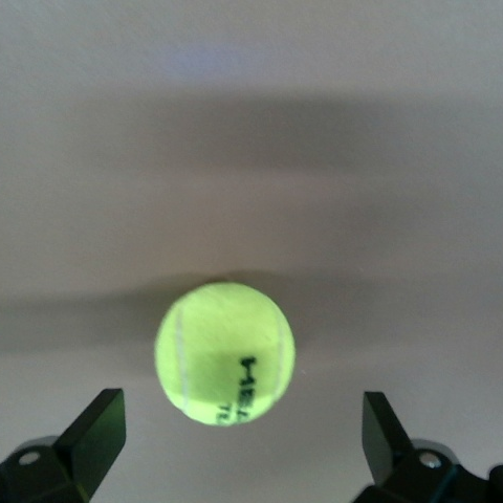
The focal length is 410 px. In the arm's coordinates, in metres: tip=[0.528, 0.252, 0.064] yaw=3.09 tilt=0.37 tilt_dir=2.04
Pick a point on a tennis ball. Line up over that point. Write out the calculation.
Tennis ball: pixel (224, 352)
Where the gripper would land: (243, 381)
Gap right in the picture ≈ -0.008 m
Gap up in the picture ≈ 0.014 m
Picture right, in the arm's axes = (cos(yaw), sin(yaw)) = (cos(3.09), sin(3.09)) = (-0.999, 0.052)
Picture up, in the arm's axes = (-sin(yaw), cos(yaw)) = (-0.052, -0.999)
Move = gap right × picture right + gap up × picture up = -0.008 × (-0.999, 0.052) + 0.014 × (-0.052, -0.999) = (0.007, -0.014) m
Goal = tip + move = (0.528, 0.252) + (0.007, -0.014) = (0.535, 0.238) m
Distance to move = √(0.007² + (-0.014)²) = 0.016 m
Lined up before moving (within 0.02 m)? 0.016 < 0.02, so yes
